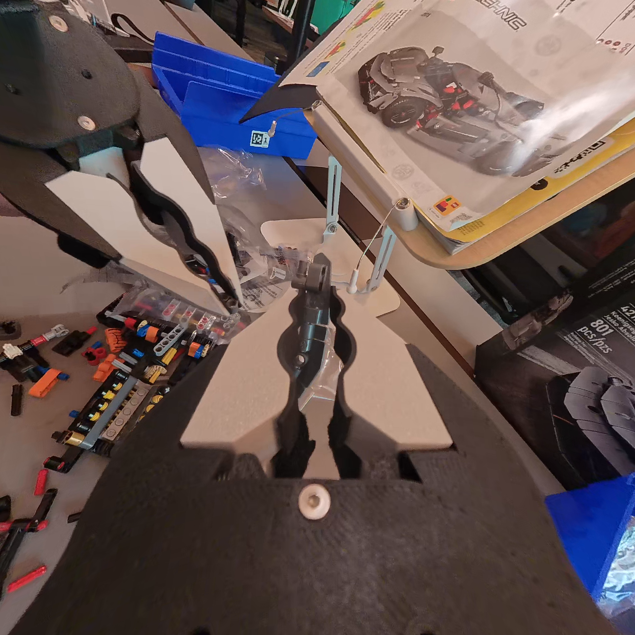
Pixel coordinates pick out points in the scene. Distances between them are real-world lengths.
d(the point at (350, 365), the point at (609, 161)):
0.27 metres.
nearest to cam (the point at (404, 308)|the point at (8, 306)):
The point at (8, 306).
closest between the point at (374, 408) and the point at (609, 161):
The point at (374, 408).
